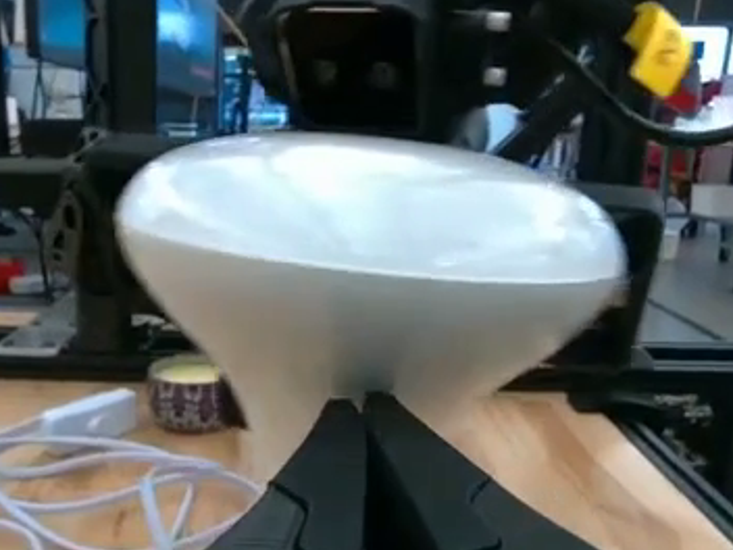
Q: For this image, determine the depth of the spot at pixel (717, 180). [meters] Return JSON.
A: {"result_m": 4.381}
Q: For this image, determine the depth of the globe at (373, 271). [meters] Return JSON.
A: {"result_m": 0.101}
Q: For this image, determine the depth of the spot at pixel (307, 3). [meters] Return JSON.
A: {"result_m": 0.195}
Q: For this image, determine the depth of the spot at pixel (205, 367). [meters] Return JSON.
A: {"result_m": 0.439}
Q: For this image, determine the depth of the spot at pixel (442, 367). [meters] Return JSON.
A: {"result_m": 0.111}
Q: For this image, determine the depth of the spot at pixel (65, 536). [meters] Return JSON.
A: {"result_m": 0.307}
